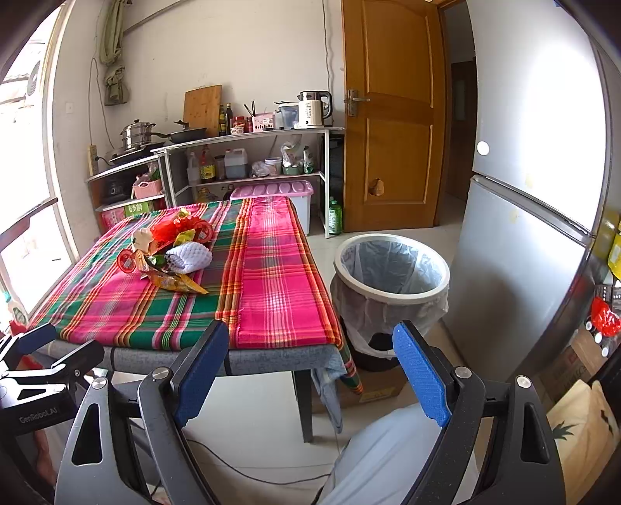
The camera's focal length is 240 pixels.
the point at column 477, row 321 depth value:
64 cm
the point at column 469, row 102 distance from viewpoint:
193 cm
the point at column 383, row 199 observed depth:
158 cm
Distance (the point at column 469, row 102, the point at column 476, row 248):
268 cm
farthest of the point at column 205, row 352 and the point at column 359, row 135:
The point at column 359, row 135
